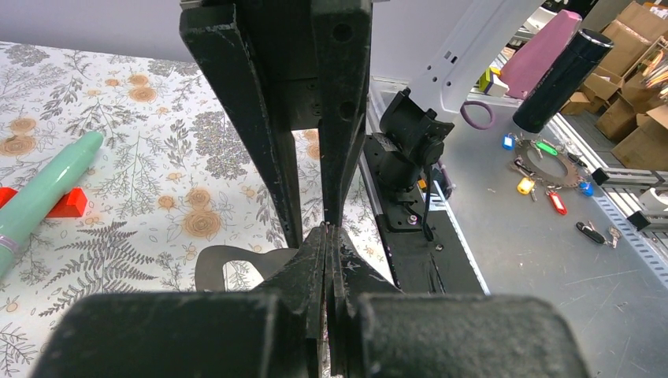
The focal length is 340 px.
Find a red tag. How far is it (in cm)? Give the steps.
Position in the image: (555, 197)
Edge pixels: (552, 192), (564, 214)
Size in pixels = √((564 − 552)² + (214 − 192)²) = 25 px
Actual size ≈ 4.4 cm
Depth = focal length × actual size ÷ size in pixels = 340 × 4.4 ÷ 25 = 59.8 cm
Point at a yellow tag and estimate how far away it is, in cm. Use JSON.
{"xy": [527, 183], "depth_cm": 62.2}
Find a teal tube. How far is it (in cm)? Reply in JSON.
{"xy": [26, 209], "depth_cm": 34.9}
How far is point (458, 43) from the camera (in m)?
0.388
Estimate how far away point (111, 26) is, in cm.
58.8
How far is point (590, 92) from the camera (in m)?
3.042
